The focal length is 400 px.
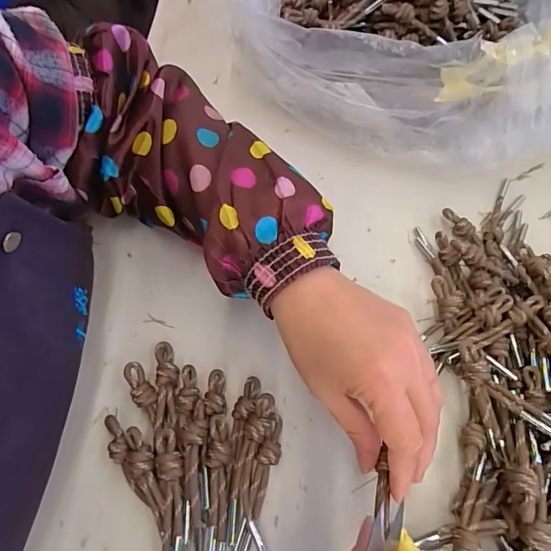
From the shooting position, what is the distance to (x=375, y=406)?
209 mm

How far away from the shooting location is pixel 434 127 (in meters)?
0.341

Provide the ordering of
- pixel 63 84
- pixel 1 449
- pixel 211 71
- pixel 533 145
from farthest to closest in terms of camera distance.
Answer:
pixel 211 71 → pixel 533 145 → pixel 63 84 → pixel 1 449

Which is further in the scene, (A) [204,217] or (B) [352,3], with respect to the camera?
(B) [352,3]

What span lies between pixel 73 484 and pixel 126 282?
141 millimetres

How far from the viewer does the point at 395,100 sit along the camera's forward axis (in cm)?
33.9

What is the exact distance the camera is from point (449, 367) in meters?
0.304

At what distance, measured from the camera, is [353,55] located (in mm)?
319

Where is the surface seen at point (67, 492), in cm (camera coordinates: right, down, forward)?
(-13.2, 13.7, 26.4)

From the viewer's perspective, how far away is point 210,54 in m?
0.431

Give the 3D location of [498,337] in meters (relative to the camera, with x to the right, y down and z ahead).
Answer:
(0.166, 0.045, 0.299)

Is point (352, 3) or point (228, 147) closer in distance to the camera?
point (228, 147)

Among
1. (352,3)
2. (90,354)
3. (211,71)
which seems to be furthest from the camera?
(211,71)

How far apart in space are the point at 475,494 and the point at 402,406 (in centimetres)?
10.8

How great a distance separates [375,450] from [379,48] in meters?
0.284

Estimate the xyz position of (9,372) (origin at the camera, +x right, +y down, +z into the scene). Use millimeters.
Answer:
(-136, 49, 211)

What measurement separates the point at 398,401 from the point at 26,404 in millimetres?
199

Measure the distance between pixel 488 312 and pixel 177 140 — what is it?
25.8cm

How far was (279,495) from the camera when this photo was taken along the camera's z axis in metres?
0.272

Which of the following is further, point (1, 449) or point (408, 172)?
point (408, 172)

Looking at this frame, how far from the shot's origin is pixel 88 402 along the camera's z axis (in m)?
0.287

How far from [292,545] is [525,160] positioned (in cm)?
39.1

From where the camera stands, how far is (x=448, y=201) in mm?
371
